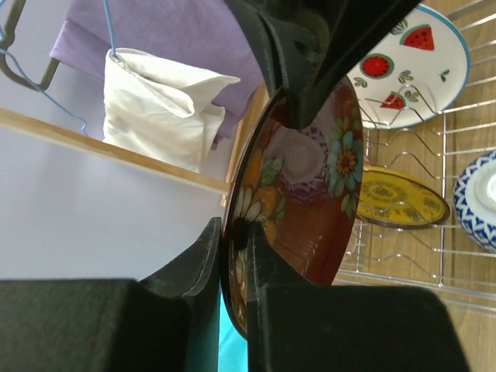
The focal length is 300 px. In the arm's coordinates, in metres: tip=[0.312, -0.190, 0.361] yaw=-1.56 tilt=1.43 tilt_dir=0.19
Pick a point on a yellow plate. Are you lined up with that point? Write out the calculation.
Yellow plate: at (397, 201)
Where the gripper would land if lowered vertically: (482, 291)
Gap right in the image: about -0.039 m
Gap up in the image: about 0.106 m
Image right, in the arm's axes = (cos(yaw), sin(yaw)) = (cos(-1.56), sin(-1.56)) = (0.011, -1.000)
Image up, in the arm's axes = (-sin(yaw), cos(yaw)) = (1.000, 0.011)
Move = gap right * image right + gap up * image up = -0.039 * (0.011, -1.000) + 0.106 * (1.000, 0.011) = (0.106, 0.040) m
Target = tip + move = (0.312, -0.190) + (0.106, 0.040) = (0.418, -0.150) m
Distance to move = sqrt(0.106^2 + 0.040^2) = 0.113 m
Lined up (within 0.02 m)? 0.113 >= 0.02, so no
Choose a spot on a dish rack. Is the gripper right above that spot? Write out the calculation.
Dish rack: at (436, 259)
Where the gripper would land if lowered vertically: (482, 291)
Gap right in the image: about -0.037 m
Gap up in the image: about 0.043 m
Image right, in the arm's axes = (cos(yaw), sin(yaw)) = (cos(-1.56), sin(-1.56)) = (0.011, -1.000)
Image up, in the arm's axes = (-sin(yaw), cos(yaw)) = (1.000, 0.011)
Move = gap right * image right + gap up * image up = -0.037 * (0.011, -1.000) + 0.043 * (1.000, 0.011) = (0.043, 0.037) m
Target = tip + move = (0.312, -0.190) + (0.043, 0.037) = (0.355, -0.153) m
Distance to move = sqrt(0.043^2 + 0.037^2) = 0.057 m
Lined up (within 0.02 m)? 0.057 >= 0.02, so no
